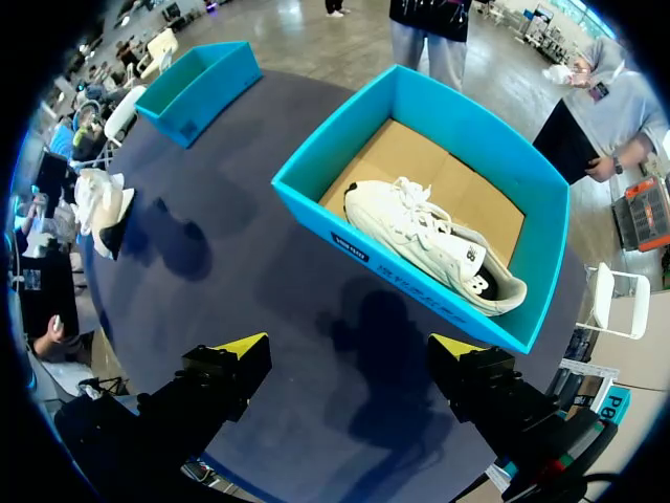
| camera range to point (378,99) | 293 millimeters. |
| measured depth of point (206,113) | 383 millimeters. |
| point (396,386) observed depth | 314 millimeters. |
